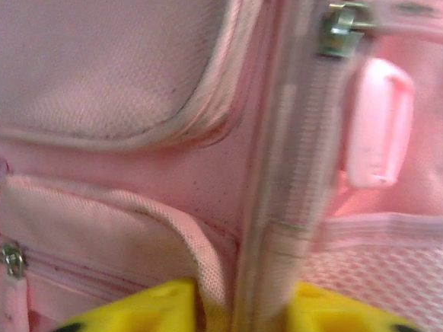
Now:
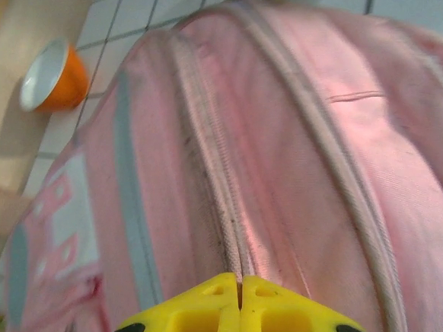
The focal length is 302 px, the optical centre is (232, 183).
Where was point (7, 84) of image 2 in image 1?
out of view
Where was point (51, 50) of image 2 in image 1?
out of view
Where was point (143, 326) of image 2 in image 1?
on the gripper
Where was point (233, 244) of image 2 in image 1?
moved
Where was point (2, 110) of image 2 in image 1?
out of view
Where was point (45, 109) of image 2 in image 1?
out of view
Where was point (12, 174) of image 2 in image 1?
out of view
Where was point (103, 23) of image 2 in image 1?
out of view
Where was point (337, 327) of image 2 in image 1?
on the gripper
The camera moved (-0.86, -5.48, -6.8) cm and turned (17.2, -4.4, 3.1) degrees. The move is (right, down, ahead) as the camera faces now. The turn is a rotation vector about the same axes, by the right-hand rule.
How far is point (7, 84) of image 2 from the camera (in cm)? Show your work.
Same point in image 1: out of view, so can't triangulate
Estimated depth ≈ 49.3 cm
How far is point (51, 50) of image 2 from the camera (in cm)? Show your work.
Same point in image 1: out of view, so can't triangulate
Estimated depth ≈ 46.3 cm
